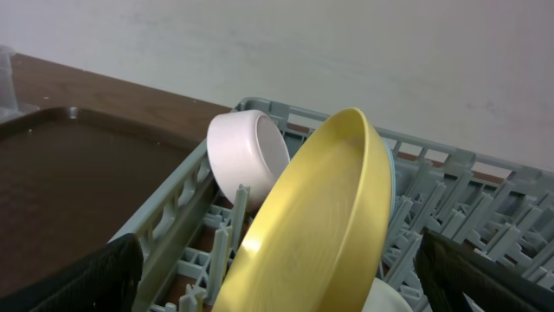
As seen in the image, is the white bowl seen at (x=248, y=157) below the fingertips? no
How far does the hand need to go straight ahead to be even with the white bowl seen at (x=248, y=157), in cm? 17.9 centimetres
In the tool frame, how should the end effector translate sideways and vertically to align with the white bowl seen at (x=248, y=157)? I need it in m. left: 0.026 metres, then down: 0.046 metres
